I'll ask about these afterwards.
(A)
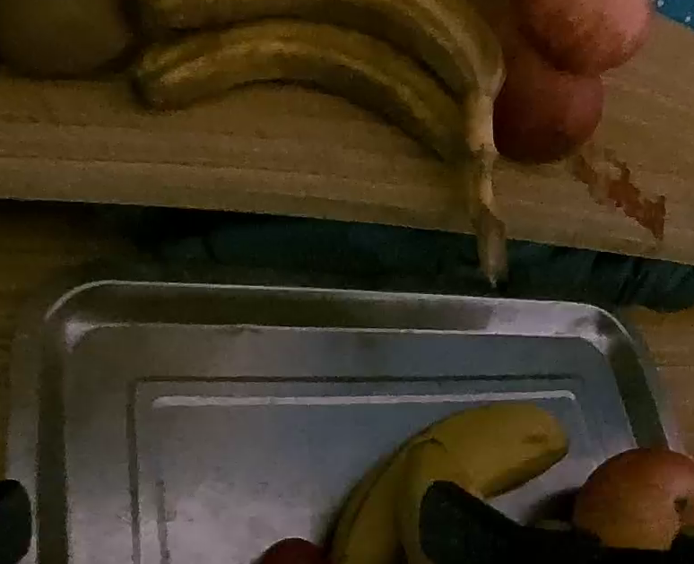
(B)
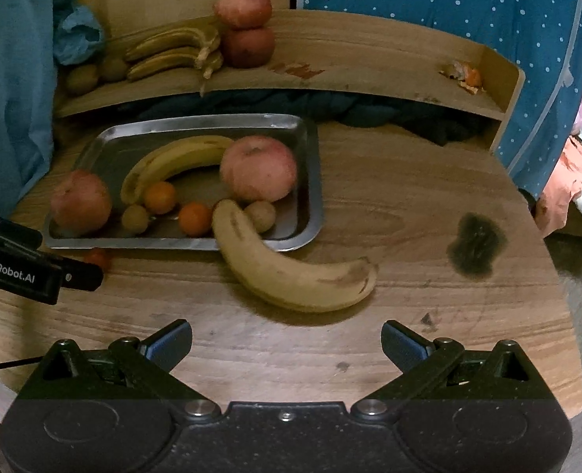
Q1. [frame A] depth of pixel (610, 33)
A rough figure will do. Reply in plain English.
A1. Its depth is about 0.23 m.

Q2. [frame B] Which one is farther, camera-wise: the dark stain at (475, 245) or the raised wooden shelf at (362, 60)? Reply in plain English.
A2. The raised wooden shelf.

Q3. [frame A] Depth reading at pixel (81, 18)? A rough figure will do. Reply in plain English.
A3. I'd estimate 0.22 m.

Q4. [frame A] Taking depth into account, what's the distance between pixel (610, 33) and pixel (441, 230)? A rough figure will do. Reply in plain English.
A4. They're about 0.11 m apart.

